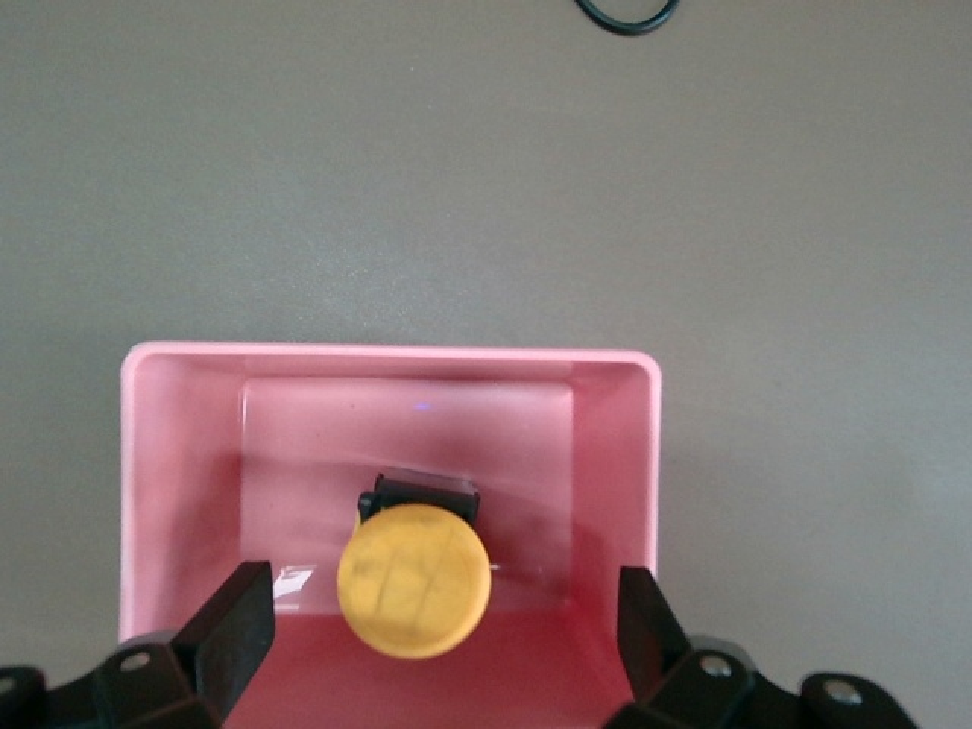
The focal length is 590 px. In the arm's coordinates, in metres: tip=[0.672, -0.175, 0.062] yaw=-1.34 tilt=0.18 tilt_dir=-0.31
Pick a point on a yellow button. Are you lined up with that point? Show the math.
Yellow button: pixel (413, 570)
Where the gripper would land: (451, 580)
Error right in the image: about -0.009 m
Error up in the image: about 0.008 m
Image right, in the arm's axes = (cos(yaw), sin(yaw)) = (cos(-1.34), sin(-1.34)) = (0.229, -0.973)
Image up, in the arm's axes = (-sin(yaw), cos(yaw)) = (0.973, 0.229)
Move = error right * image right + error up * image up = -0.009 * (0.229, -0.973) + 0.008 * (0.973, 0.229) = (0.006, 0.011) m
Target = tip + move = (0.672, -0.175) + (0.006, 0.011) = (0.678, -0.164) m
Distance to move = sqrt(0.006^2 + 0.011^2) = 0.013 m
Lined up (within 0.02 m)? 0.013 < 0.02, so yes
